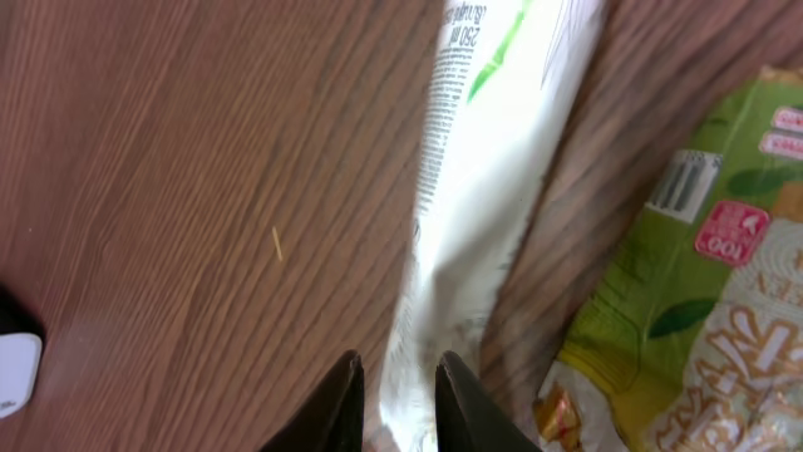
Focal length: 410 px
If the image is cropped to the columns between its left edge and the barcode's center, is the tube's center inside the crop?
(A) yes (B) no
Answer: (A)
To reach the tube starting at the green packet at (675,376), which would be the wrong way to move in the image, right or left?
(A) left (B) right
Answer: (B)
Sliding the barcode straight sideways out of the frame, which way is the shorter trip, right or left?
(A) left (B) right
Answer: (B)
If you cut the picture in two and binned the half with the green packet at (675,376), which half, left or right, did you bin?
(A) right (B) left
Answer: (A)
